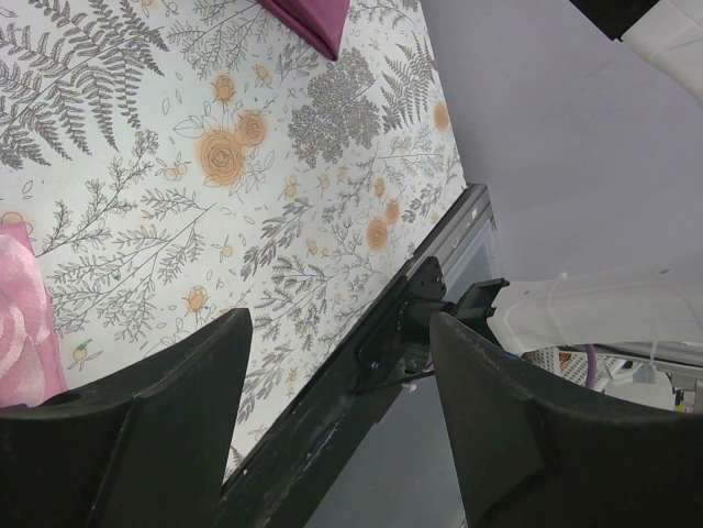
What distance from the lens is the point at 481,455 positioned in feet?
0.307

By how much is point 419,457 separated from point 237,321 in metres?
0.586

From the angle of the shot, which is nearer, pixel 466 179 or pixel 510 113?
pixel 510 113

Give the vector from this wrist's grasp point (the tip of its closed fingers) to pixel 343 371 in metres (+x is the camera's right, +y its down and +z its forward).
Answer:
(0.002, 0.099, 0.342)

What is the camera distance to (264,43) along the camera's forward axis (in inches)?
14.78

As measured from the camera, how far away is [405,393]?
0.595 metres

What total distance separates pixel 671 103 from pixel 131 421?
25.26 inches

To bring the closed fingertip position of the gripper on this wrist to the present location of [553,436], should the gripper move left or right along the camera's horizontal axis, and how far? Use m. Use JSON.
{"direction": "right", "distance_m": 0.032}

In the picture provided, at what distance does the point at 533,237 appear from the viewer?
0.728 m

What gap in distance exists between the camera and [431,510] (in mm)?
678

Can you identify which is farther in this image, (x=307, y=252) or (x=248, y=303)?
(x=307, y=252)

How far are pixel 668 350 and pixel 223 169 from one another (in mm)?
638

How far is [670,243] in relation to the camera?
601 millimetres

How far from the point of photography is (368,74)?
1.582 feet

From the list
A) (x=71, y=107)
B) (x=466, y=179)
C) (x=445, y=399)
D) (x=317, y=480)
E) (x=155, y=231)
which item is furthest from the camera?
(x=466, y=179)

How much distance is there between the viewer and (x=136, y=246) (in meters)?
0.309

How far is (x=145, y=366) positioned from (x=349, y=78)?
1.426ft

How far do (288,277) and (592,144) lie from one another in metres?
0.460

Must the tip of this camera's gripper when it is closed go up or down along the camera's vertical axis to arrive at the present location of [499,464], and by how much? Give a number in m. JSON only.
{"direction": "down", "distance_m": 0.020}

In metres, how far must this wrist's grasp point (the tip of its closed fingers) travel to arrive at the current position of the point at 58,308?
0.221

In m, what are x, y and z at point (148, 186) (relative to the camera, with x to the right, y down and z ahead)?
(-0.141, -0.059, 0.312)

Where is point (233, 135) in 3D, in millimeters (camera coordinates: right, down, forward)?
(-92, -111, 361)

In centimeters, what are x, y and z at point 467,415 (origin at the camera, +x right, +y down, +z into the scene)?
(3.0, 3.6, 10.4)

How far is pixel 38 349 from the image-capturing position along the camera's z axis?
0.248 metres

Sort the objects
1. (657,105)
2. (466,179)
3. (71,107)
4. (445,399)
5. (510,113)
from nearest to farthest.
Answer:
(445,399)
(71,107)
(657,105)
(510,113)
(466,179)

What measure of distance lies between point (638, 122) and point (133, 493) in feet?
2.142

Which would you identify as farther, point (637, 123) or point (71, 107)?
point (637, 123)
